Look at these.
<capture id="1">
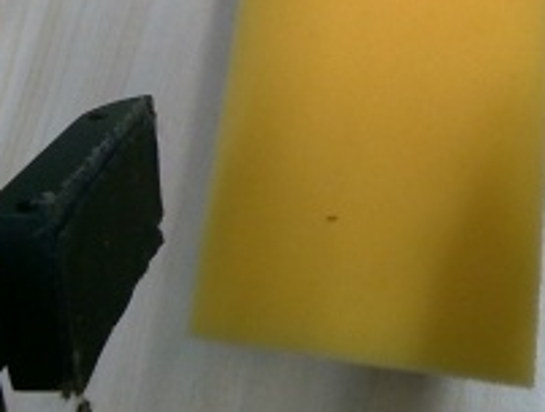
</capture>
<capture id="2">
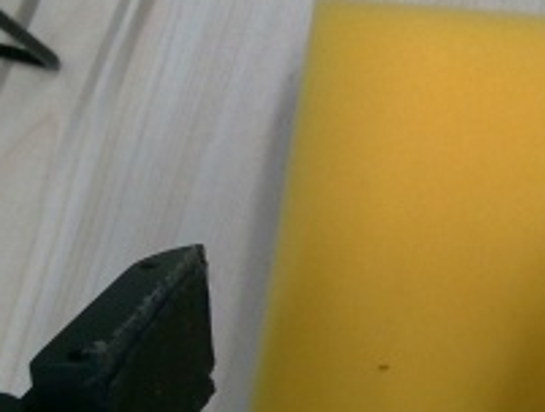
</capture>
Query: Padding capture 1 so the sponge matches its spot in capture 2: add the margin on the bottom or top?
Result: Top
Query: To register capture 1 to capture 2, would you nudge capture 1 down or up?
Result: Down
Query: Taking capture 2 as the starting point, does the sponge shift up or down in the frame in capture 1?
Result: Up
